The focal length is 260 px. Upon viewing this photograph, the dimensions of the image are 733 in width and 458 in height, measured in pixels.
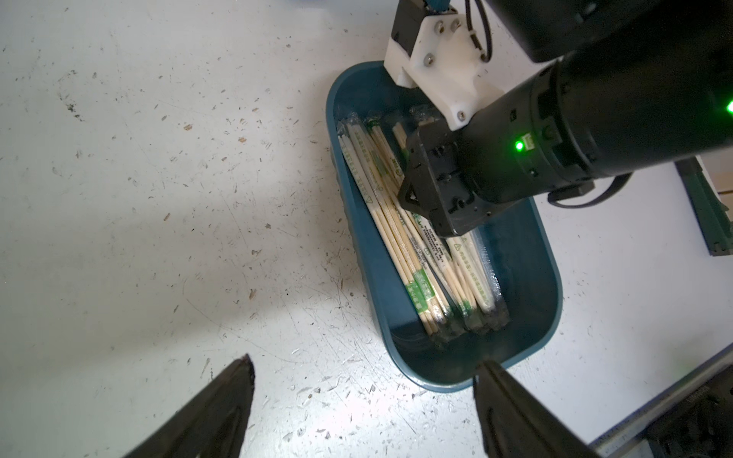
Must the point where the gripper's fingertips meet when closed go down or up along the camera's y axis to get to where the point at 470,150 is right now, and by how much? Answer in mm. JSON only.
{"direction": "up", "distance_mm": 93}

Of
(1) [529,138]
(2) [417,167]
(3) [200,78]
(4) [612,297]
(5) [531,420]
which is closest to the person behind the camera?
(5) [531,420]

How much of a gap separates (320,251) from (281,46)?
20.7 centimetres

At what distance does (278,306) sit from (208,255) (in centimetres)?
7.0

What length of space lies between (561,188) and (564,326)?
23.0cm

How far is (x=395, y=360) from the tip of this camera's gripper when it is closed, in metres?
0.08

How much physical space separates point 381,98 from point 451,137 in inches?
4.45

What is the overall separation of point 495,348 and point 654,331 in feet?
0.91

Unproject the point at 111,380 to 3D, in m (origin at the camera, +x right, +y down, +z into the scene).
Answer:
(-0.180, 0.101, 0.180)

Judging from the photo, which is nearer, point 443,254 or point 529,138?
point 529,138

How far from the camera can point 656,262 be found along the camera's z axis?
0.34 meters

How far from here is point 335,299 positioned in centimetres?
23.0

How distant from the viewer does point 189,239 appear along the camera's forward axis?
0.21 meters

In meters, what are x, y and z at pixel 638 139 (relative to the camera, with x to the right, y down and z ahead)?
(0.101, -0.030, 0.094)

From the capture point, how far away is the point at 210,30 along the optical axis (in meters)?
0.25

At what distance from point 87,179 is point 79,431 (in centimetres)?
16.8

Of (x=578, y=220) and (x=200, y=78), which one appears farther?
(x=578, y=220)

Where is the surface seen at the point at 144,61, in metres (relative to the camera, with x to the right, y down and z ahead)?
(-0.200, -0.140, 0.230)

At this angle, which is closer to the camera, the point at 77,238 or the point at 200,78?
the point at 77,238

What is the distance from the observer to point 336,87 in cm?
19.8

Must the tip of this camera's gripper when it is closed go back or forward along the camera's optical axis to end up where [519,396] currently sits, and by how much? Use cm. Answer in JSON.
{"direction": "back", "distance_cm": 2.1}

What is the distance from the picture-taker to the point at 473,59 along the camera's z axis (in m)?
0.17

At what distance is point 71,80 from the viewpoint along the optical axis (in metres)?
0.21

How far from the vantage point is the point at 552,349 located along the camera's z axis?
0.905ft

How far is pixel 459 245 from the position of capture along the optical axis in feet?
0.85

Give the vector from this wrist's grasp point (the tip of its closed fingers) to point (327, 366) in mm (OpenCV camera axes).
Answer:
(-32, 60, 122)

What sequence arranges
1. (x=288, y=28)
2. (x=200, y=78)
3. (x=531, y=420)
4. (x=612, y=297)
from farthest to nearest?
(x=612, y=297) → (x=288, y=28) → (x=200, y=78) → (x=531, y=420)
